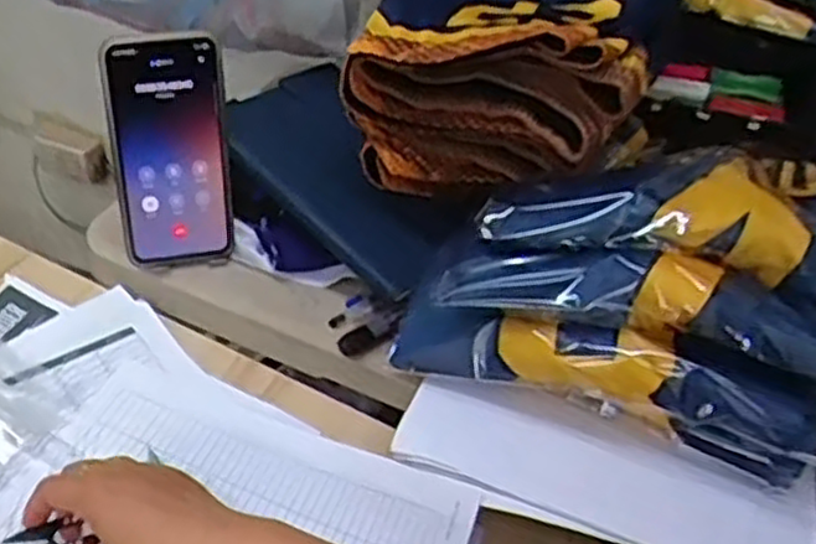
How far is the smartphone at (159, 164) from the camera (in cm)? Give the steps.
Opposite edges: (157, 36), (185, 264)
Actual size across the view ≈ 16.7 cm
Size in the image = √((185 − 157)² + (264 − 36)²) = 230 px
Focal length ≈ 870 px
Distance = focal length × actual size ÷ size in the image = 870 × 16.7 ÷ 230 = 63.2 cm
